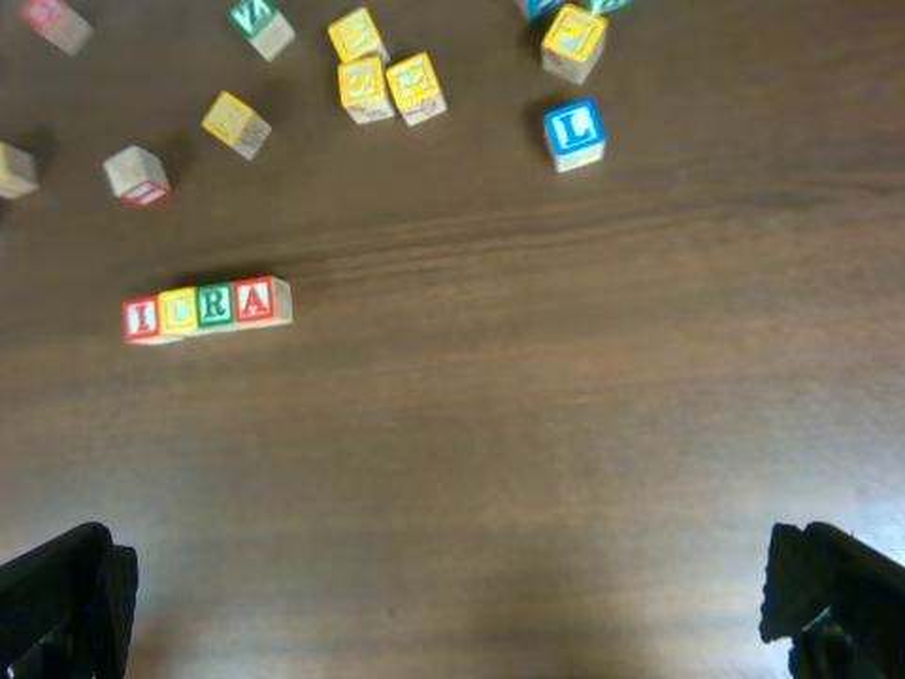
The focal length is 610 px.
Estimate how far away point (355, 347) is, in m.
0.44
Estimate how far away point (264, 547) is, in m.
0.44
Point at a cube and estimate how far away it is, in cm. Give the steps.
Location: (575, 132)
Opposite edges: (565, 106), (585, 165)
Apparent span = √((585 − 565)² + (165 − 106)²) = 62 px
Actual span ≈ 4.0 cm
Depth = focal length × actual span ÷ apparent span = 610 × 4.0 ÷ 62 = 39.4 cm
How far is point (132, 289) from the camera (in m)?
0.48
